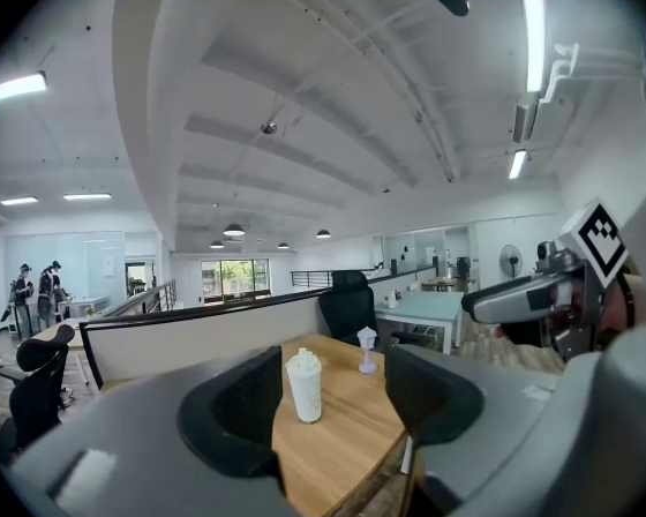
### Which one is closer to the lens, the bottle at (305, 384) or the surface at (425, 286), in this image? Use a full sentence.
Between the bottle at (305, 384) and the surface at (425, 286), the one closer to the camera is the bottle at (305, 384).

### Looking at this photo, what's the depth of the surface at (385, 244)? Use a full sentence.
Relative to the camera, the surface at (385, 244) sits at a depth of 577 centimetres.

### Looking at this photo, is the surface at (241, 205) or the surface at (203, 317) farther from where the picture was taken? Use a full sentence.
Ranking the surface at (241, 205) and the surface at (203, 317) by depth, the farther comes out as the surface at (241, 205).

